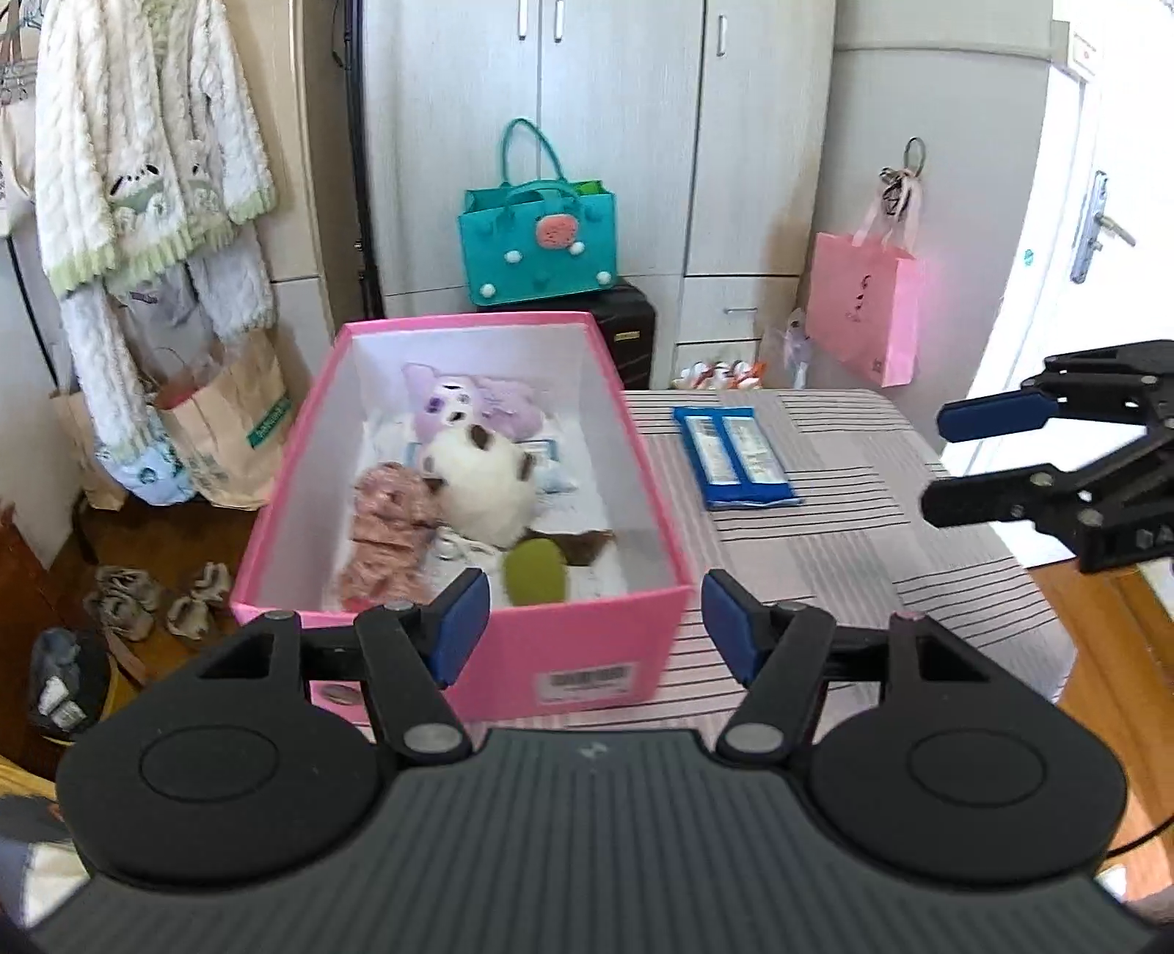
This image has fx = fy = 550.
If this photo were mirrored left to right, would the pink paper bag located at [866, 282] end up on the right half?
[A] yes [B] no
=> B
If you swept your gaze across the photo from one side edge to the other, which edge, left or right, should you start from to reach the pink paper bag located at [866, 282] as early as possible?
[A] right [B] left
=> A
